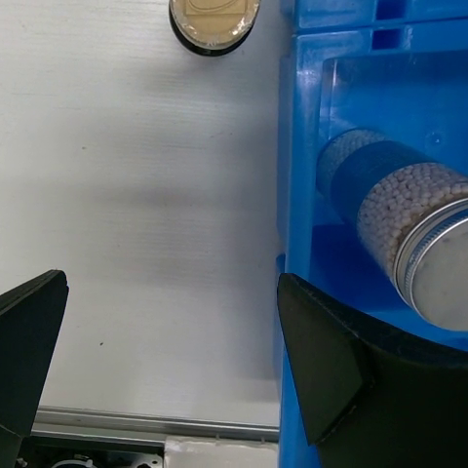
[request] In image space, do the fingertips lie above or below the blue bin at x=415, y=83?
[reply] below
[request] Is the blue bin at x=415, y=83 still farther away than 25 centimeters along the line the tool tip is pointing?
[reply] nope
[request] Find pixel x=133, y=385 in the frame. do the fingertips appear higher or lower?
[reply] higher
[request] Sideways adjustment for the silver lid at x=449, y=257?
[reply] right: 11 centimeters
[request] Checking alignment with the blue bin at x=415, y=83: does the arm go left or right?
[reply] right
